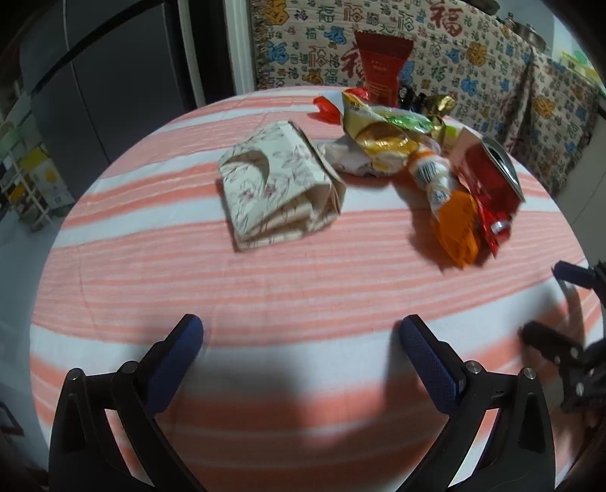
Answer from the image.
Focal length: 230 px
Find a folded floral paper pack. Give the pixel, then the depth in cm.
(278,186), 12.1 cm
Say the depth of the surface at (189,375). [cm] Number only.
9.4
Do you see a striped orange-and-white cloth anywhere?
Yes
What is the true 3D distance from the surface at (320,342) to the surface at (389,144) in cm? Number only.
13.1
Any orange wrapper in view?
Yes
